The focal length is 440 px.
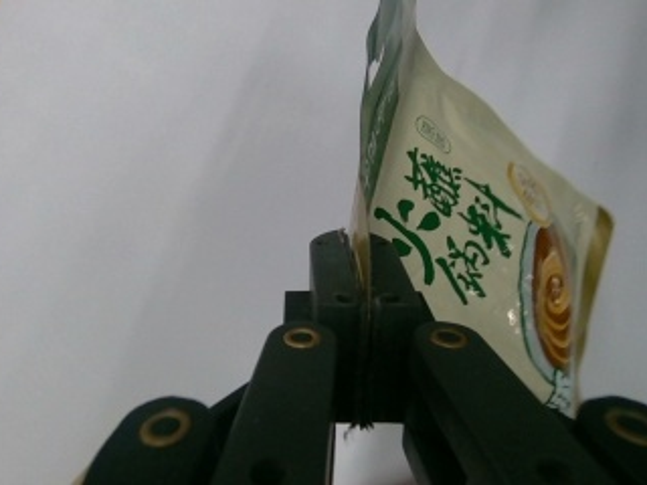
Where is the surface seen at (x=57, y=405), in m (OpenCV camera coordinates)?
(-0.129, 0.079, 0.205)

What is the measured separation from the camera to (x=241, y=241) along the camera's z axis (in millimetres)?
223

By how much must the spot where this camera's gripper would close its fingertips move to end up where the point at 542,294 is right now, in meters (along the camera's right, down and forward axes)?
(0.075, 0.011, 0.048)

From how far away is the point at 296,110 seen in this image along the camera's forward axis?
246 millimetres

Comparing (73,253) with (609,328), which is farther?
(73,253)

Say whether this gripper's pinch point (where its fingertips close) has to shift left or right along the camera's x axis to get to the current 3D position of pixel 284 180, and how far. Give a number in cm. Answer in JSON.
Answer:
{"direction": "left", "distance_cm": 2.5}

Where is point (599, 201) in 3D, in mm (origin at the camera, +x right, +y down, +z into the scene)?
(131, -20, 214)

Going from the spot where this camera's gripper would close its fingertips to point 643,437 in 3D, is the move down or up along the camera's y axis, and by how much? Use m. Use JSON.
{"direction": "down", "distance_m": 0.017}

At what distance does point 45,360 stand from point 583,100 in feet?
1.001

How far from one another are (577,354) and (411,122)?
0.418 feet

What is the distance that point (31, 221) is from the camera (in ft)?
0.783

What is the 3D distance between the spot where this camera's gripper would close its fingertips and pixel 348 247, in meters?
0.007

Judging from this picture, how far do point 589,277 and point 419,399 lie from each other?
0.164 m

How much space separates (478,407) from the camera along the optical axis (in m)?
0.059

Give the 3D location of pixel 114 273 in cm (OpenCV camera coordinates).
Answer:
(-11.0, 1.6, 22.4)

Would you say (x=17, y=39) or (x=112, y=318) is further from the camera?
(x=17, y=39)

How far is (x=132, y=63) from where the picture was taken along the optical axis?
0.268 m

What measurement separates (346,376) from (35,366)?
200 millimetres

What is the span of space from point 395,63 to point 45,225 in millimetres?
215

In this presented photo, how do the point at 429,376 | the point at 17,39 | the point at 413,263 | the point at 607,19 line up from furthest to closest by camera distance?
the point at 17,39 > the point at 607,19 > the point at 413,263 > the point at 429,376

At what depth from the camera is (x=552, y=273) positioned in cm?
16.7

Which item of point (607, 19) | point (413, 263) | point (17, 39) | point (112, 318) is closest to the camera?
point (413, 263)

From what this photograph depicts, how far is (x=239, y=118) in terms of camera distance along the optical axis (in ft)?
0.813

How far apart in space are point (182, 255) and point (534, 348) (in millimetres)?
164

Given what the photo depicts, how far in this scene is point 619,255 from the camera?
0.673 feet

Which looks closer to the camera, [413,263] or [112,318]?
[413,263]

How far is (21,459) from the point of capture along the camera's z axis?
19.8 centimetres
